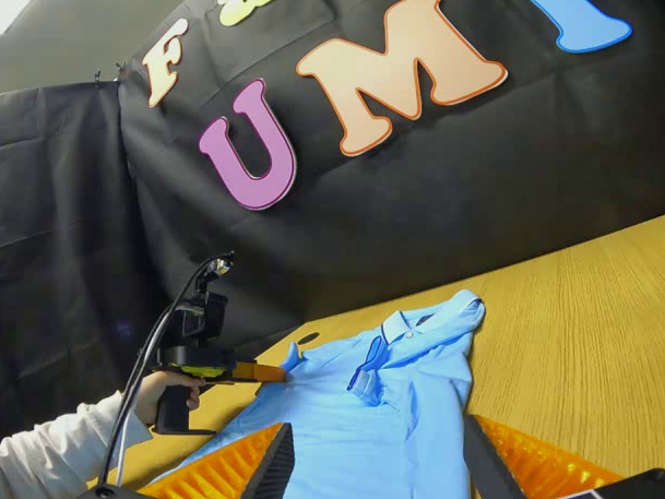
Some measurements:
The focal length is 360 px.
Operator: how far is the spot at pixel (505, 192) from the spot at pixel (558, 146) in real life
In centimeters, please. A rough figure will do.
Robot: 14
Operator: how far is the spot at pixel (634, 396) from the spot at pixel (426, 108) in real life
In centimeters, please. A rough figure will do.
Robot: 60
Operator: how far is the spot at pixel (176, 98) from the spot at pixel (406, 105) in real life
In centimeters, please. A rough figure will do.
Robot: 70
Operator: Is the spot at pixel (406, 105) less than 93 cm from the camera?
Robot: Yes.
